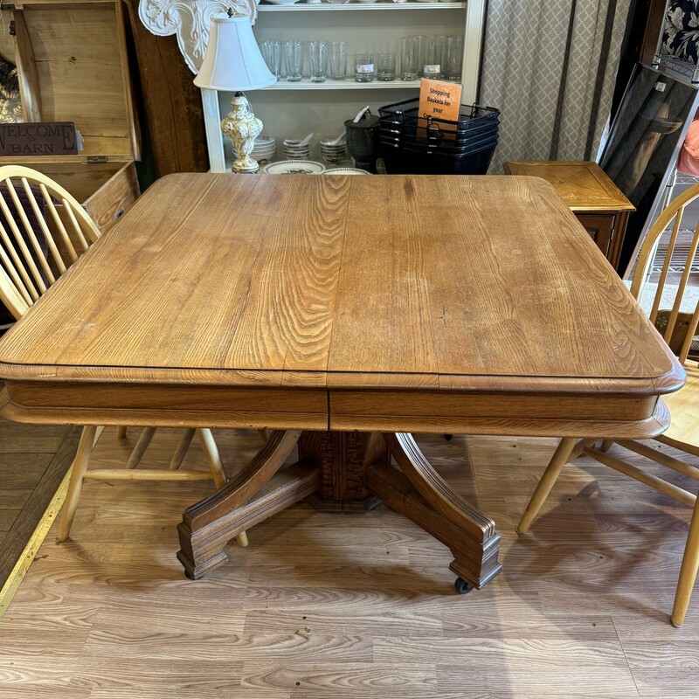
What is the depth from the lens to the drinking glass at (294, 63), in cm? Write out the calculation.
Edges: (293, 40), (293, 82)
Physical size parallel to the image plane ≈ 16.2 cm
Size in pixels = 82 − 40 = 42 px
Focal length ≈ 670 px
Distance from the camera = focal length × physical size ÷ size in pixels = 670 × 16.2 ÷ 42 = 258.4 cm
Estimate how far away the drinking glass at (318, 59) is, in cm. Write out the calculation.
Edges: (317, 40), (317, 82)
Physical size parallel to the image plane ≈ 16.3 cm
Size in pixels = 82 − 40 = 42 px
Distance from the camera = focal length × physical size ÷ size in pixels = 670 × 16.3 ÷ 42 = 260.0 cm
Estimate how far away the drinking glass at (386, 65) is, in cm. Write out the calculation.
Edges: (386, 52), (386, 81)
Physical size parallel to the image plane ≈ 11.3 cm
Size in pixels = 81 − 52 = 29 px
Distance from the camera = focal length × physical size ÷ size in pixels = 670 × 11.3 ÷ 29 = 261.1 cm
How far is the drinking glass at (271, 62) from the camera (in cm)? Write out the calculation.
Edges: (275, 40), (277, 79)
Physical size parallel to the image plane ≈ 15.2 cm
Size in pixels = √((277 − 275)² + (79 − 40)²) = 39 px
Distance from the camera = focal length × physical size ÷ size in pixels = 670 × 15.2 ÷ 39 = 261.1 cm
